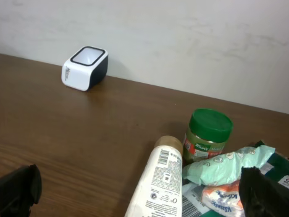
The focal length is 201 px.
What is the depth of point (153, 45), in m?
0.577
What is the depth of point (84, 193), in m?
0.272
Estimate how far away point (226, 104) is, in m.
0.572
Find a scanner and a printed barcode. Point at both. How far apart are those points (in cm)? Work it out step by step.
Scanner: at (85, 68), depth ≈ 51.4 cm
Printed barcode: at (163, 157), depth ≈ 28.7 cm
Difference in the image plane ≈ 23.8 cm
Depth difference = 51.4 − 28.7 = 22.7 cm
Total distance = √(difference in the image plane² + depth difference²) = √(23.8² + 22.7²) = 32.9 cm
